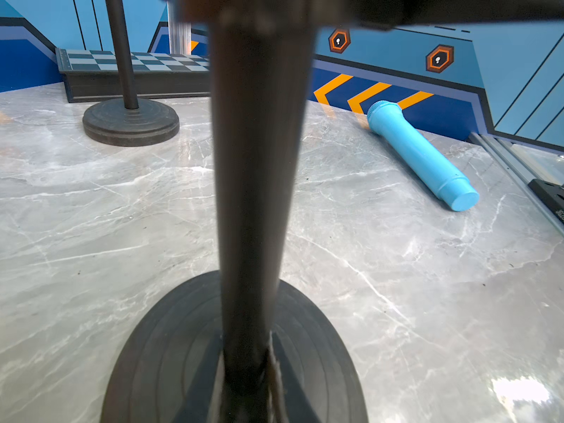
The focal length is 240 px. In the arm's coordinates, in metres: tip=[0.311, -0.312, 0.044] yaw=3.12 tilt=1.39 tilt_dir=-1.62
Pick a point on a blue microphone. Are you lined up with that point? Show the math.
Blue microphone: pixel (420, 153)
Spot straight below the gripper: (237, 378)
Offset right in the picture ≈ 0.224 m
Offset up in the picture ≈ 0.232 m
Picture right, in the arm's axes = (cos(yaw), sin(yaw)) = (cos(3.12), sin(3.12)) = (-1.000, 0.022)
Picture up, in the arm's axes = (-sin(yaw), cos(yaw)) = (-0.022, -1.000)
Move = offset right × picture right + offset up × picture up = 0.224 × (-1.000, 0.022) + 0.232 × (-0.022, -1.000) = (-0.229, -0.227) m
Goal = tip + move = (0.311, -0.312) + (-0.229, -0.227) = (0.082, -0.539) m
Length of the move = √((-0.229)² + (-0.227)²) = 0.322 m
Lined up (within 0.02 m)? 0.322 ≥ 0.02, so no
